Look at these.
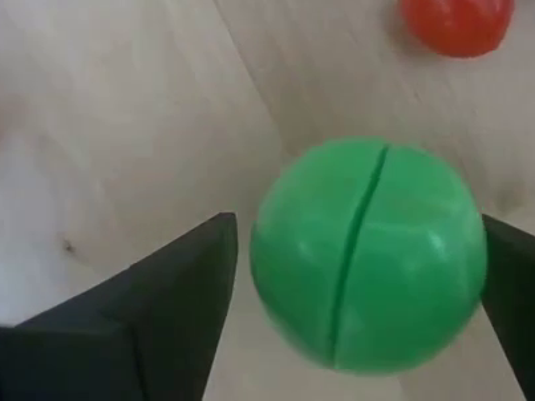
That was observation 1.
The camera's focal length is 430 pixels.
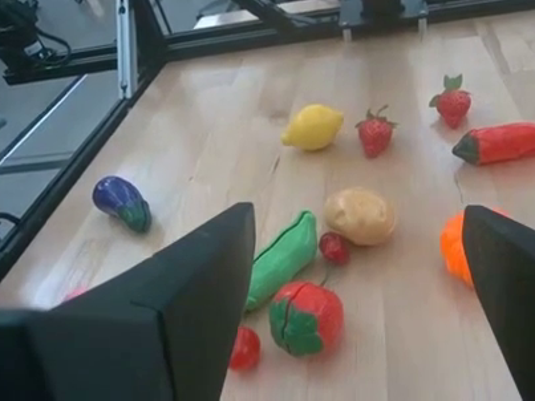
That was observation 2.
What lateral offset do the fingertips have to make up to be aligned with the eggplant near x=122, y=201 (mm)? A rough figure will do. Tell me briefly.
The TCP must translate sideways to align with the eggplant near x=122, y=201, by 189 mm left.
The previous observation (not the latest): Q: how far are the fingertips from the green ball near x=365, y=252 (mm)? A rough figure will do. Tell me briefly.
The green ball near x=365, y=252 sits 32 mm from the gripper's fingertips.
